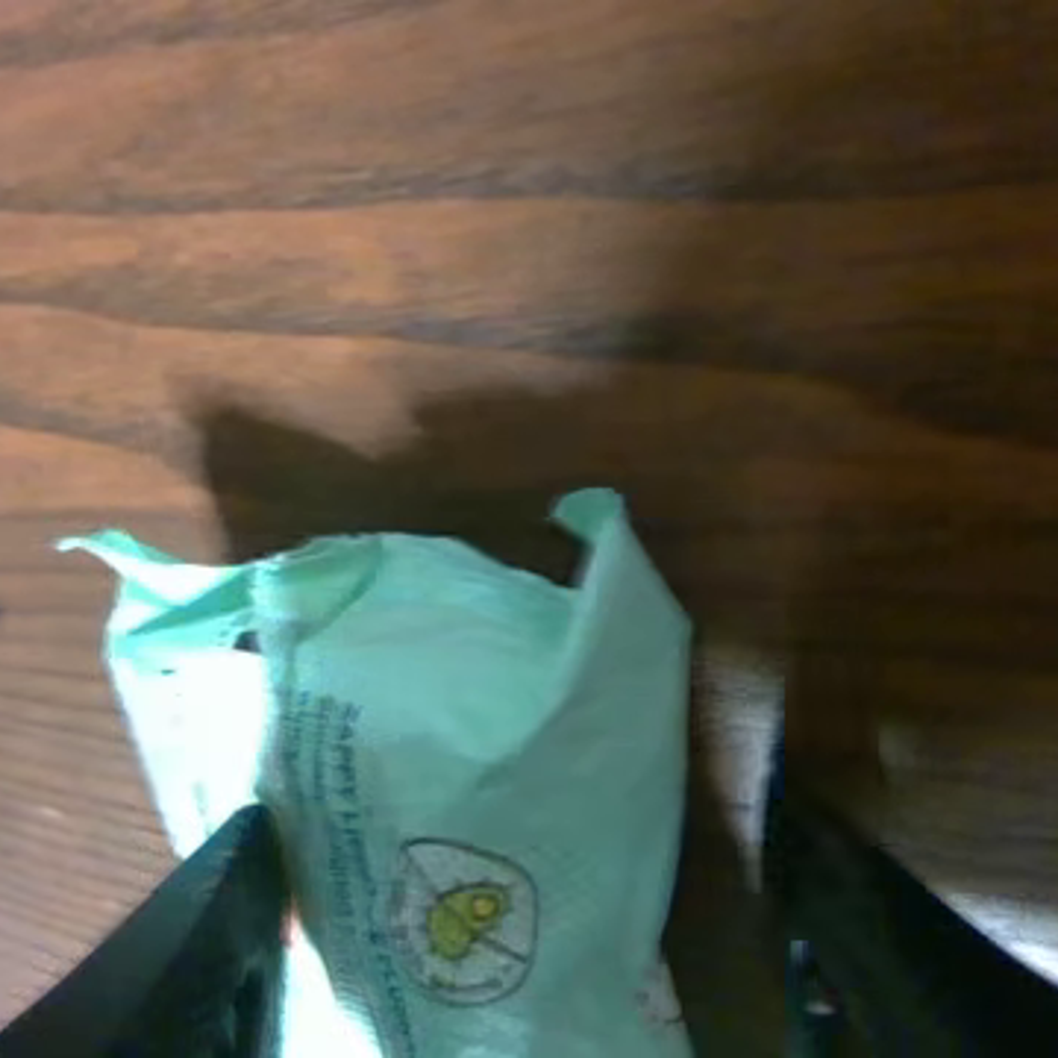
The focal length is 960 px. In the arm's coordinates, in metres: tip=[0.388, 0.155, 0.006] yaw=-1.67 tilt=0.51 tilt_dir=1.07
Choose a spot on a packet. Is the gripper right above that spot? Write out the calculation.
Packet: at (445, 765)
Spot straight below the gripper: (492, 874)
Gap right in the image ≈ 0.002 m
Gap up in the image ≈ 0.018 m
Image right, in the arm's axes = (cos(yaw), sin(yaw)) = (cos(-1.67), sin(-1.67)) = (-0.099, -0.995)
Image up, in the arm's axes = (-sin(yaw), cos(yaw)) = (0.995, -0.099)
Move = gap right × image right + gap up × image up = 0.002 × (-0.099, -0.995) + 0.018 × (0.995, -0.099) = (0.018, -0.004) m
Target = tip + move = (0.388, 0.155) + (0.018, -0.004) = (0.406, 0.151) m
Distance to move = √(0.018² + (-0.004)²) = 0.018 m
Lined up (within 0.02 m)? 0.018 < 0.02, so yes
